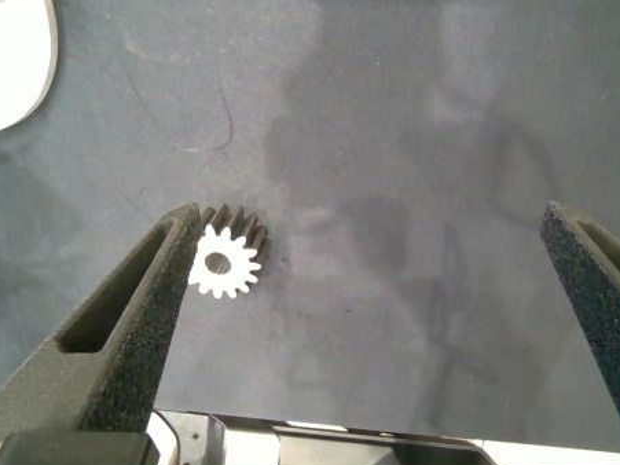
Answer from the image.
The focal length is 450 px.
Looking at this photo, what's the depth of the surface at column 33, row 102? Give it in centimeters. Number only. 25.4
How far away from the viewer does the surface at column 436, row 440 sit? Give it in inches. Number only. 16.5
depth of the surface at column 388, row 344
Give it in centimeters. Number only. 31.6
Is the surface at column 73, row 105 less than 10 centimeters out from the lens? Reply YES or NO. NO
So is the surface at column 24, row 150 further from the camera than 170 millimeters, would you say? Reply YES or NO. YES
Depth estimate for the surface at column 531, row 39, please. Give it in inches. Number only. 8.5
